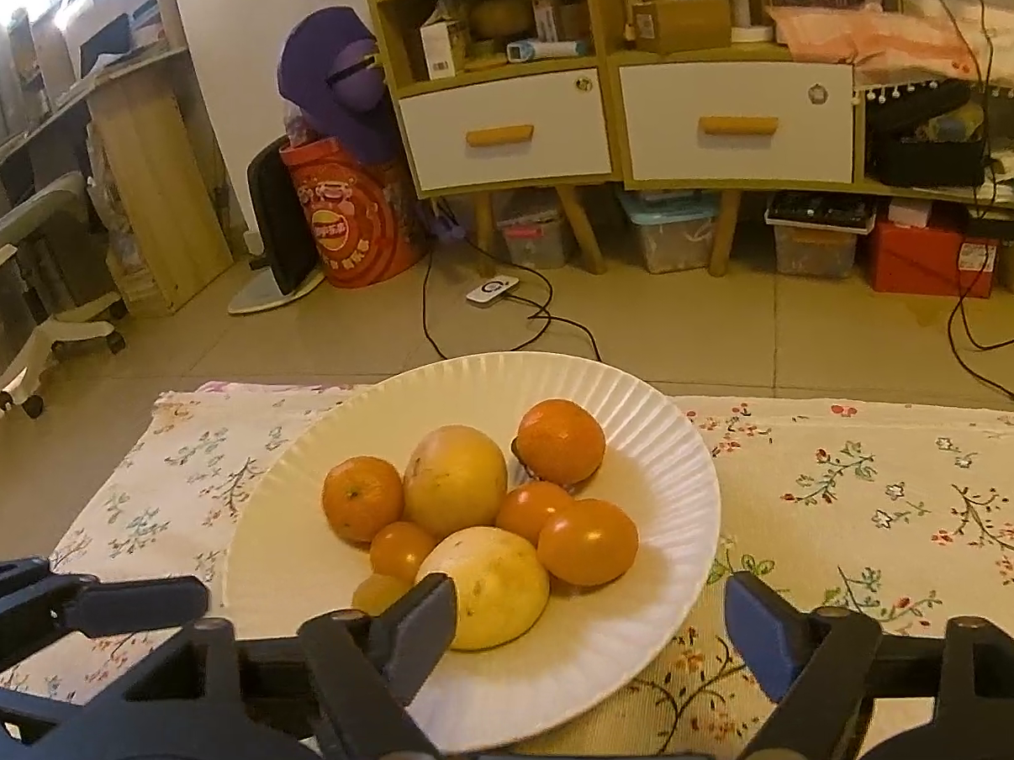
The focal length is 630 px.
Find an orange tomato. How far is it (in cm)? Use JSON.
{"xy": [588, 545], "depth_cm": 22.0}
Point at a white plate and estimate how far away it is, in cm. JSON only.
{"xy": [289, 572], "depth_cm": 24.2}
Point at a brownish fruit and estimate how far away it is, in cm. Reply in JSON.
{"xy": [364, 492], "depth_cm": 25.2}
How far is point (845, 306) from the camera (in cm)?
95.3
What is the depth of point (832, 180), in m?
0.87
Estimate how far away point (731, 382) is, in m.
0.85
